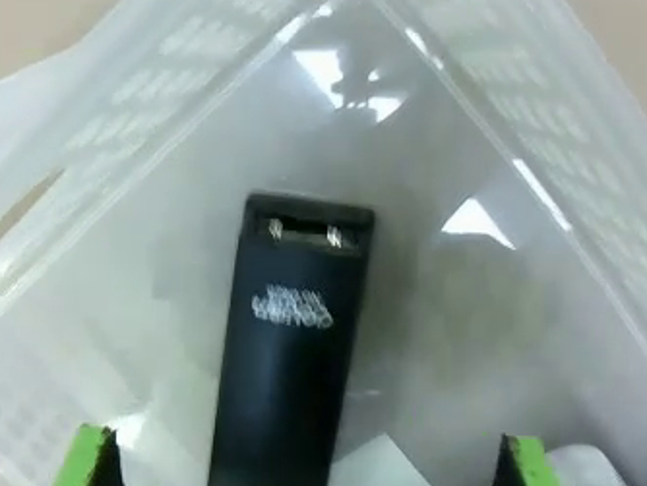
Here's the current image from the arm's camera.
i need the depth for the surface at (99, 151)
18.2cm.

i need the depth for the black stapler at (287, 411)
17.2cm.

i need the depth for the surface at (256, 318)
16.6cm.

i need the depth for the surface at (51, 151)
18.4cm.

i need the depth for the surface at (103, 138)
18.1cm.

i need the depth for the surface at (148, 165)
18.2cm.

